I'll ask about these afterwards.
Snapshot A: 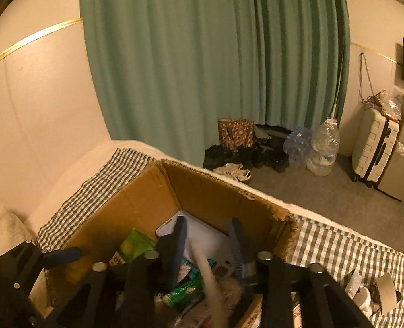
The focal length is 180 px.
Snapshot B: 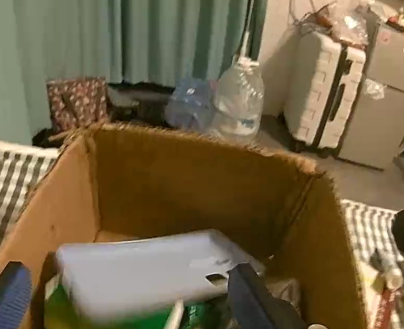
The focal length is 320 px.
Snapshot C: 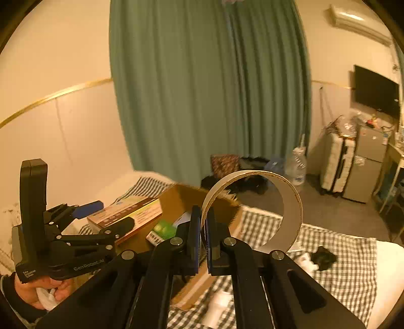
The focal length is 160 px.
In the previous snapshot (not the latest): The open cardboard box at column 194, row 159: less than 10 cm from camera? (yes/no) No.
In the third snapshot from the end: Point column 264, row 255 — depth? 7.7 cm.
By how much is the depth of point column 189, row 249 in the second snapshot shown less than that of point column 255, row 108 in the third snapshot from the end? 146.5 cm.
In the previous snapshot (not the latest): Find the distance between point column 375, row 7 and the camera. 144.4 cm.
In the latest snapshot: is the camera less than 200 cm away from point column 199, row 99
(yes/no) Yes.
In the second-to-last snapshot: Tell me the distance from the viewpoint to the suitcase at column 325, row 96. 148.7 cm.
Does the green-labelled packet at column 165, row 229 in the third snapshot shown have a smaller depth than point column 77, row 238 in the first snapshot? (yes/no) No.
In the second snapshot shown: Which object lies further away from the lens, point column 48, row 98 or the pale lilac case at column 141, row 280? Point column 48, row 98.
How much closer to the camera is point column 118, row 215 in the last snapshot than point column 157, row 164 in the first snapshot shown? 8.5 cm.
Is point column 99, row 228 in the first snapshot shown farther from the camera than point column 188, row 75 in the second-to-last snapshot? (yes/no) No.
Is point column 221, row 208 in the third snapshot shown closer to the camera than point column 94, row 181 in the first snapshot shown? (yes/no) Yes.
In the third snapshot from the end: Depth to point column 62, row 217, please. 36.8 cm.
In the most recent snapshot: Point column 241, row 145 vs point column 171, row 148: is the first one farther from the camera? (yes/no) Yes.
